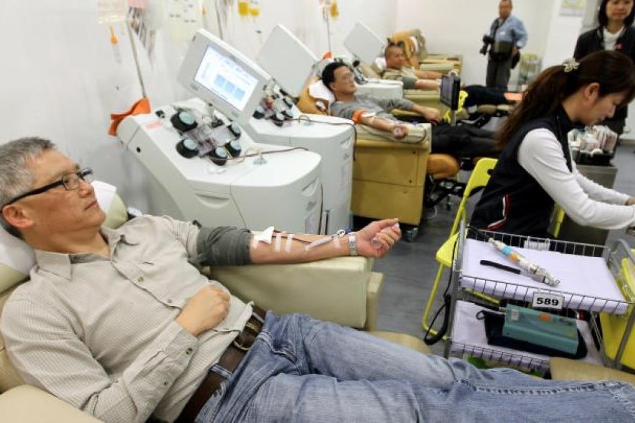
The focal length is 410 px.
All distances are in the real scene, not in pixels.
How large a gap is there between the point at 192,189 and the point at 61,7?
2.54 ft

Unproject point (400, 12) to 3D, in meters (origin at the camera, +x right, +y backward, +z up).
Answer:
(1.40, -6.91, 3.35)

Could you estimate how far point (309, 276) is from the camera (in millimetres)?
1218

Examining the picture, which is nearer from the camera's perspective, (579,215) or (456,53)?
(579,215)

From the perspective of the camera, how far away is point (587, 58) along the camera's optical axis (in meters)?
1.41

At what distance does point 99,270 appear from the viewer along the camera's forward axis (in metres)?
1.05

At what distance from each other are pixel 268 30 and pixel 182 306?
2.30 meters

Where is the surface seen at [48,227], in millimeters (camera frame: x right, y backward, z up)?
(-663, -1015, -39)

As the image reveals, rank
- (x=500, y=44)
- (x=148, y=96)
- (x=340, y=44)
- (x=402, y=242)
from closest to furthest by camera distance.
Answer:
(x=148, y=96) < (x=402, y=242) < (x=340, y=44) < (x=500, y=44)

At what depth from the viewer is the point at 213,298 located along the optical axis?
1.10 metres

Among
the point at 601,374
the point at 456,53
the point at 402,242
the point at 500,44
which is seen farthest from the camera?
the point at 456,53

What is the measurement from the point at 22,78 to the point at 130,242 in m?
0.68

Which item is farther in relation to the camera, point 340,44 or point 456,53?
point 456,53

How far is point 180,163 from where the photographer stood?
1543mm

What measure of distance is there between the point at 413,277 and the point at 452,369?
1.33 m

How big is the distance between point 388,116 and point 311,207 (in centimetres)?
131

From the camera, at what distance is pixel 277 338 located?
1.14m

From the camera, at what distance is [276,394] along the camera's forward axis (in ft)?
3.15

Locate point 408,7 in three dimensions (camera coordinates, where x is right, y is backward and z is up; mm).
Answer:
(1510, -6812, 3376)

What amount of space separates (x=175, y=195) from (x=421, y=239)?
174cm

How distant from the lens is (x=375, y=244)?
4.08 ft

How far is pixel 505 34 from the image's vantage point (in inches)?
213

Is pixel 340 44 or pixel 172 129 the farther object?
pixel 340 44
